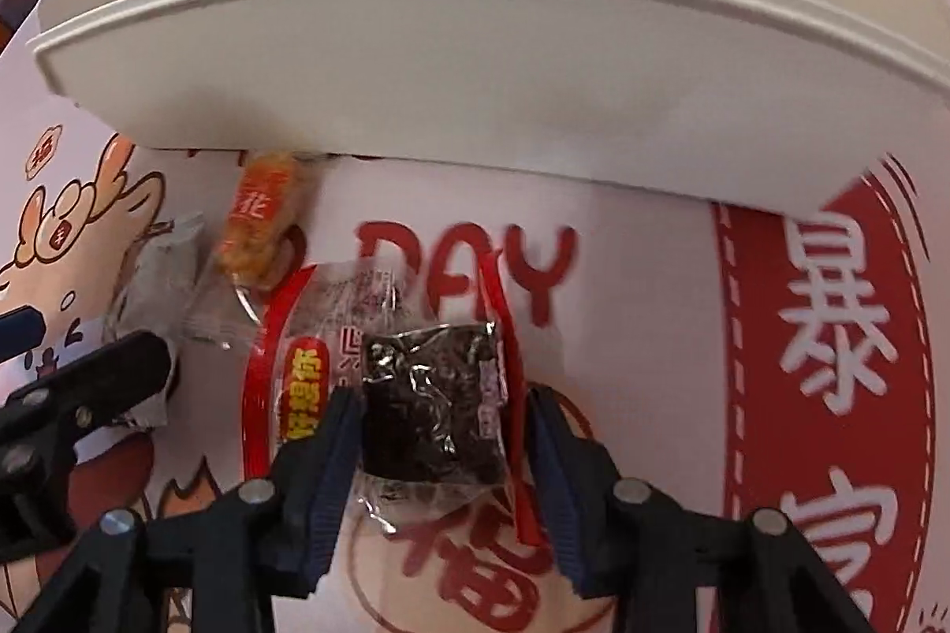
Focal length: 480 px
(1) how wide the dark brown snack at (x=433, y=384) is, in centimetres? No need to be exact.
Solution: The estimated width of the dark brown snack at (x=433, y=384) is 3 centimeters.
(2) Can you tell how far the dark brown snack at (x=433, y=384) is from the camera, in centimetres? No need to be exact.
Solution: The dark brown snack at (x=433, y=384) lies at roughly 11 centimeters from the camera.
